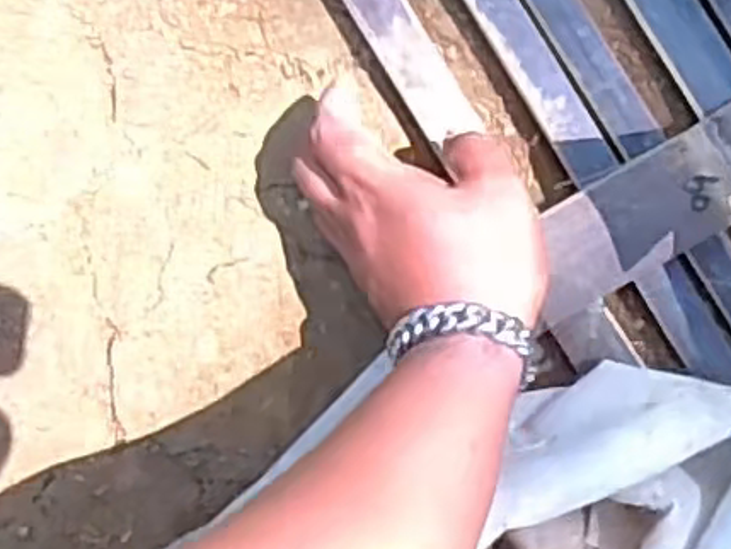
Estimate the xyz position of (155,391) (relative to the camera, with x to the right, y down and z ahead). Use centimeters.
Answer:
(-10.6, 5.9, 53.5)

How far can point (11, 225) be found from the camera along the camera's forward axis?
54.7 centimetres

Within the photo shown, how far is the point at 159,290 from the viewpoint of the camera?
53.6 cm

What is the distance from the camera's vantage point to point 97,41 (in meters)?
0.546

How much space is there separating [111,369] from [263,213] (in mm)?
111

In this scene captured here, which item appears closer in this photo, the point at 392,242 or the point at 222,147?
the point at 392,242

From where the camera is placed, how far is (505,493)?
0.436m

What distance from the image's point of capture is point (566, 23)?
515 mm

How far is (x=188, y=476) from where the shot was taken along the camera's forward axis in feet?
1.759

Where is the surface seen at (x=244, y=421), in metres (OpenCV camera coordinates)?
(-0.061, 0.074, 0.533)

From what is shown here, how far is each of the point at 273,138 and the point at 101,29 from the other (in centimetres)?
10.8

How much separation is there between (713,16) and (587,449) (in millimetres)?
225

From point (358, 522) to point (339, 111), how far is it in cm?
20.5

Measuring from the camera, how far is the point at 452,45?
0.535 metres

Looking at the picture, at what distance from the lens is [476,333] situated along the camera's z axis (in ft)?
1.334

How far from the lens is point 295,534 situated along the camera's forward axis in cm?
31.1

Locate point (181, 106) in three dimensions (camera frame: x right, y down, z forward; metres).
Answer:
(-0.095, -0.087, 0.542)

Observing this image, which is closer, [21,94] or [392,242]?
[392,242]

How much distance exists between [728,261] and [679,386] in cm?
7.7

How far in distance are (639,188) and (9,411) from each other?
0.337m
